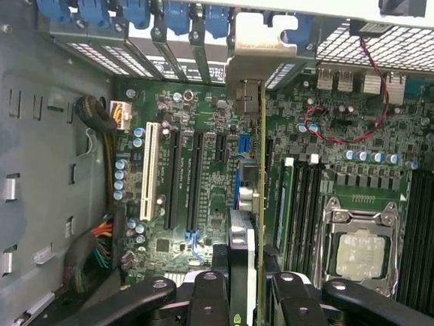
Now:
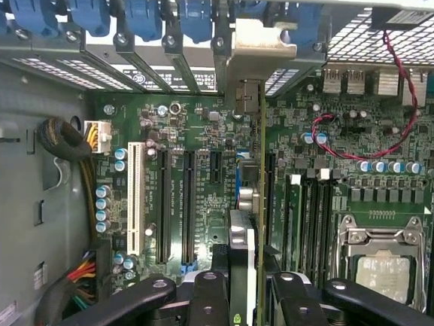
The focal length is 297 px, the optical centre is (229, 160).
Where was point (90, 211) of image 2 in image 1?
[109, 181]
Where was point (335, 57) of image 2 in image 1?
[327, 58]
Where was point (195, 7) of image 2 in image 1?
[217, 11]
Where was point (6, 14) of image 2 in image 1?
[70, 8]
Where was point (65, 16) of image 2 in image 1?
[114, 12]
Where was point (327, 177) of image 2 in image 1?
[316, 161]
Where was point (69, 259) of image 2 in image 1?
[90, 219]
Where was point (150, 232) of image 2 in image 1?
[160, 201]
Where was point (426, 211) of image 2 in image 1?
[401, 198]
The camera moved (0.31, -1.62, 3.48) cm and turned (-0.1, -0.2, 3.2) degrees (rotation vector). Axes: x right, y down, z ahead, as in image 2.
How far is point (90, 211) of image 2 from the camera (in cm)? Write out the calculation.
In image 1: (109, 181)
Lens distortion: small
Corrected for the turn = (109, 181) rotated by (0.1, 0.2, -3.2) degrees = (112, 187)
Disparity in y = 187 - 211 = -24 px
Pixels from centre = 187 - 160 = 27 px
Depth = (focal length * move down - pixels from centre * move ahead) / disparity = (297 * (-1.62) - 27 * 3.48) / (-24) = (-481.14 - 93.96) / (-24) = -575.1 / (-24) = 24.0 cm
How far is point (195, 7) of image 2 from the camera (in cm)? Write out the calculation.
In image 1: (217, 11)
Lens distortion: small
Corrected for the turn = (217, 11) rotated by (0.1, 0.2, -3.2) degrees = (210, 11)
Disparity in x = 210 - 195 = 15 px
Pixels from centre = 210 - 229 = -19 px
Depth = (focal length * move right - pixels from centre * move ahead) / disparity = (297 * 0.31 - (-19) * 3.48) / 15 = (92.07 - (-66.12)) / 15 = 158.19 / 15 = 10.5 cm
